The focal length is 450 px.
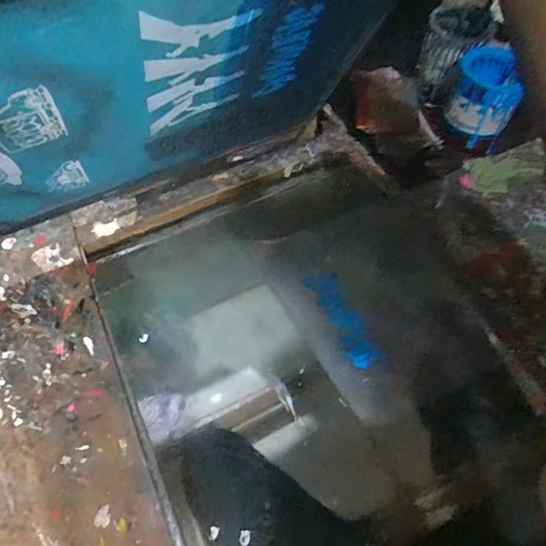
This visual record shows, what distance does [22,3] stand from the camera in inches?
9.91

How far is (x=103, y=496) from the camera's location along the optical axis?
514 mm

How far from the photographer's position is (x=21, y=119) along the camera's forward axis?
360 millimetres

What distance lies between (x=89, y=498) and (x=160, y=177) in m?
0.428

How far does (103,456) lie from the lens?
53.3cm

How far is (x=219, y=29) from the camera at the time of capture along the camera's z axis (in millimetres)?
359

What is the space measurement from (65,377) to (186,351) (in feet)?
2.129

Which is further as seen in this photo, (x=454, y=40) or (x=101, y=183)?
(x=454, y=40)

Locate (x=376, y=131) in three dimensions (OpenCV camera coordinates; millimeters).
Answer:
(169, -230, 728)

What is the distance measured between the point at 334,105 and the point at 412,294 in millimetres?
356

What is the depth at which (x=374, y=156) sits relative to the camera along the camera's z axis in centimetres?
76.2

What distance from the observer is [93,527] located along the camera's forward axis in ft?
1.628

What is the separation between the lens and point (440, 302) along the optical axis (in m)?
0.653

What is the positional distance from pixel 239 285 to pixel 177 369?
28.8 centimetres

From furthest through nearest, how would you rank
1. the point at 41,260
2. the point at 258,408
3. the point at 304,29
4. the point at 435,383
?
the point at 258,408 → the point at 41,260 → the point at 435,383 → the point at 304,29

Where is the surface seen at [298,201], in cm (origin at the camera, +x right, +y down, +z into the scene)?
(4.7, -13.1, 82.0)

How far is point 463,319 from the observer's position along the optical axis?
637 mm

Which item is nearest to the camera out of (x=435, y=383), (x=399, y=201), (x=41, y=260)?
(x=435, y=383)

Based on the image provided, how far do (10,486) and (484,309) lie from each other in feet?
2.120

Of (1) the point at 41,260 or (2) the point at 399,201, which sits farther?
(2) the point at 399,201

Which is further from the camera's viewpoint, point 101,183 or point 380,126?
point 380,126

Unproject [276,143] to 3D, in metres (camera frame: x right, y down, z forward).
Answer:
(0.006, -0.219, 0.756)

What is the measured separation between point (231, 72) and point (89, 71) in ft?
0.478
